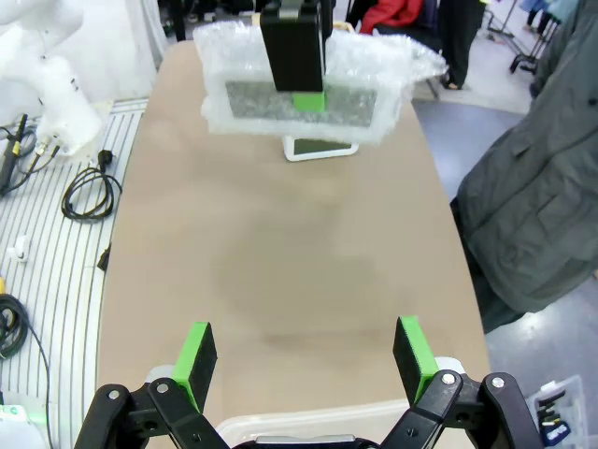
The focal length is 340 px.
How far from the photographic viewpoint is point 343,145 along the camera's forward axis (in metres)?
0.603

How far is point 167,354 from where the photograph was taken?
0.438 m

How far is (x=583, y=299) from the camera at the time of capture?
1.465m

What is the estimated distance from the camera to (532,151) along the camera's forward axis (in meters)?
0.508

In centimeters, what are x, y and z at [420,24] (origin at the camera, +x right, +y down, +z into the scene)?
(81.3, -138.7, 189.8)

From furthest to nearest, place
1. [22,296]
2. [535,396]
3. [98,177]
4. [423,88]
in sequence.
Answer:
1. [423,88]
2. [535,396]
3. [98,177]
4. [22,296]

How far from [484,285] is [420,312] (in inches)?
12.87

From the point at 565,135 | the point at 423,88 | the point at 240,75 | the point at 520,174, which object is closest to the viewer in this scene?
the point at 240,75

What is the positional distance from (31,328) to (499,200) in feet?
3.234

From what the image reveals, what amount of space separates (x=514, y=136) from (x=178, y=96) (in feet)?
2.340

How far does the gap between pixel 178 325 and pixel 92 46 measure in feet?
6.022

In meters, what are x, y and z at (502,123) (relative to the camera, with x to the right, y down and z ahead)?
(1.477, -0.784, 2.100)

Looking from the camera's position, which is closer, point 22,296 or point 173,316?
point 173,316

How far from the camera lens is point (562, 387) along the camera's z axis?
3.949 ft

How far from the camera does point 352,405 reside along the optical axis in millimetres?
420

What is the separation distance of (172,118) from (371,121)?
0.551 meters

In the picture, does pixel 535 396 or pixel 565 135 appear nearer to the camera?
pixel 565 135

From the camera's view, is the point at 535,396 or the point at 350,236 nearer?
the point at 350,236

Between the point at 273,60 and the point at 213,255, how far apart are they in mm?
398

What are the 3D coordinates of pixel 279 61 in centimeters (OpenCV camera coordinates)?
(-1.0, -8.6, 15.8)

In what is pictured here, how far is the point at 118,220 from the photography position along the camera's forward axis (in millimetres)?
535

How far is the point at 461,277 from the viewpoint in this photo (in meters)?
0.520

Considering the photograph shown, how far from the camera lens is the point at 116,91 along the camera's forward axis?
178.7 cm
